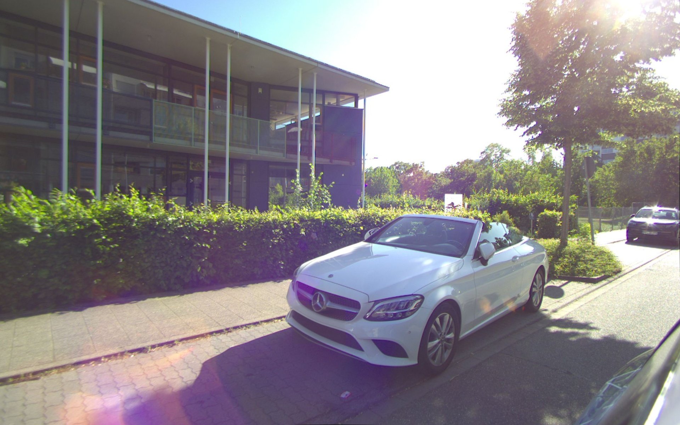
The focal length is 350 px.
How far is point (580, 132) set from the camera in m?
8.26

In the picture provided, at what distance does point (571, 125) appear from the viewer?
26.7 ft

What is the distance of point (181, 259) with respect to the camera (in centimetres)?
554

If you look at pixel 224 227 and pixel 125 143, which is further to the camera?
pixel 125 143

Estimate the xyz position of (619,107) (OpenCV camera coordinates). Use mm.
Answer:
(5715, -1951, 7066)

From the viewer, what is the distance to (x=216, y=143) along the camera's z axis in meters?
13.0

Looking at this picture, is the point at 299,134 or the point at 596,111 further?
the point at 299,134

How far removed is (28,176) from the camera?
436 inches

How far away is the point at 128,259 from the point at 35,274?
103 cm

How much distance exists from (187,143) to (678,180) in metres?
46.7

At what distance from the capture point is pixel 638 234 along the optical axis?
1604cm

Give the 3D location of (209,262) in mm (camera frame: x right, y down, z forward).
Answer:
(-2167, 896, 6028)

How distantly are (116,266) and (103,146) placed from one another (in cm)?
941

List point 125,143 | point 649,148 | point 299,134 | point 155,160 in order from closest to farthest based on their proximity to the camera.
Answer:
point 125,143, point 299,134, point 155,160, point 649,148

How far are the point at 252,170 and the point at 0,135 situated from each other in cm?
841

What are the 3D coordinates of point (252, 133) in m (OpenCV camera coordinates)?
(-3.27, -2.84, 13.82)

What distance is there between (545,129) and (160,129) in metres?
11.4

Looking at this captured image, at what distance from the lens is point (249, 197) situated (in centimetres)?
1621

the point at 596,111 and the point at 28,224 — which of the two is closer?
the point at 28,224

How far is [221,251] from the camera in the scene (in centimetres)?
606

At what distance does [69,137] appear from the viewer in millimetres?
11508

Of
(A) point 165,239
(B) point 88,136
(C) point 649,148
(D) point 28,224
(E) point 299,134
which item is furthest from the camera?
(C) point 649,148

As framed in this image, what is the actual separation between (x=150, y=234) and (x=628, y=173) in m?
45.9
